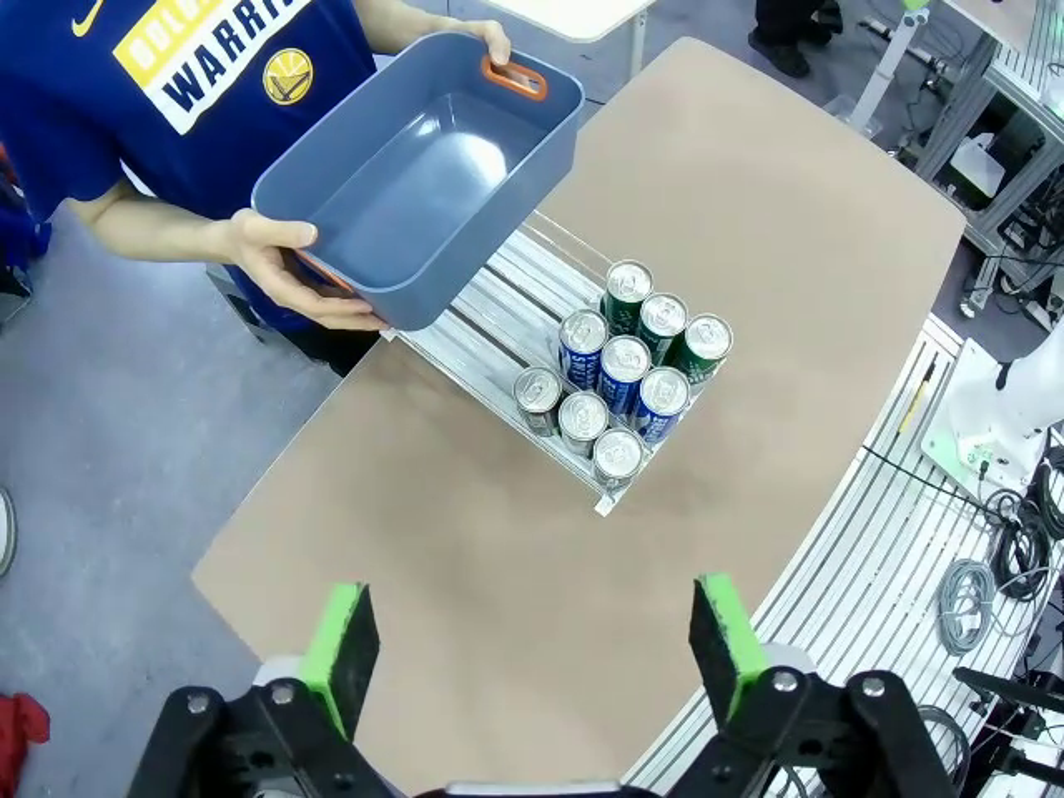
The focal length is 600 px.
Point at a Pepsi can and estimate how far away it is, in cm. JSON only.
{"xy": [625, 356], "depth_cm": 60.7}
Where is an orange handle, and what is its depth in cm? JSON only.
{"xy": [519, 78], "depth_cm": 52.9}
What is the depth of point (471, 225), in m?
0.457
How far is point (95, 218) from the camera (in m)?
0.508
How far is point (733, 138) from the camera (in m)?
0.836
